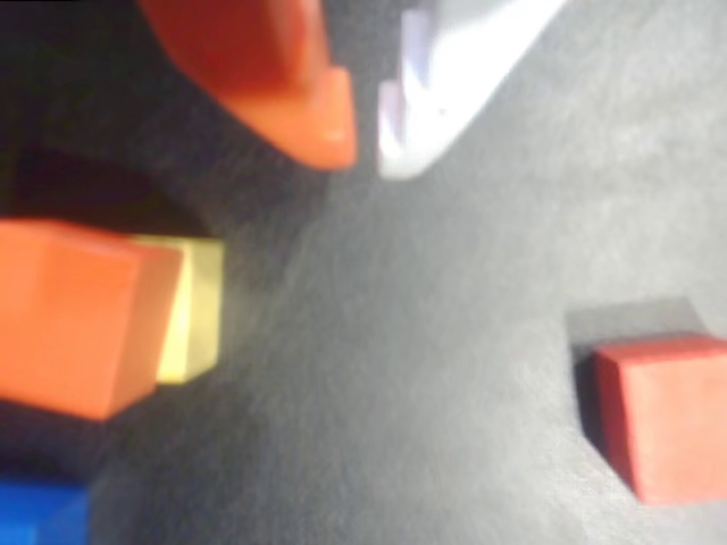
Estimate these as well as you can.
Could you work out the distance between the spot at pixel (149, 355) and the spot at pixel (457, 466)? [centimetres] Roughly is fine. Number only.
Answer:
8
how far behind the spot at pixel (633, 394), depth-wise, is the spot at pixel (382, 519)? [centimetres] Roughly is fine. Number only.
Answer:
3
Depth reading at the spot at pixel (50, 250)? [centimetres] Roughly is fine. Number only.
Answer:
14
Which object lies further away from the lens, the spot at pixel (351, 479) or the spot at pixel (149, 355)?
Answer:
spot at pixel (351, 479)
